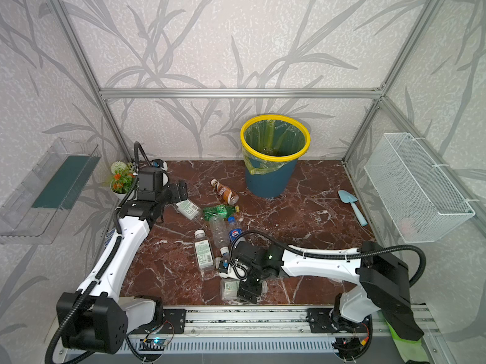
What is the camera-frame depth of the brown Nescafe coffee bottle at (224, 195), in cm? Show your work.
Real span: about 13.8 cm
Edge pixels: (213, 187), (236, 203)
Span in pixels = sqrt((236 - 213)^2 + (203 - 187)^2) = 28 px
Focal length: about 230 px
Distance = focal length * real span / span in pixels = 230 * 13.8 / 28 = 113.4 cm
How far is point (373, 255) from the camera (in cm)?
48.8
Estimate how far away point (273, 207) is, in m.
1.050
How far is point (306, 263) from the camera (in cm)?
52.6
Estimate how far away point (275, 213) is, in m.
1.027
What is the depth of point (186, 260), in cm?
88.9
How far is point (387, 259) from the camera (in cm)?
46.0
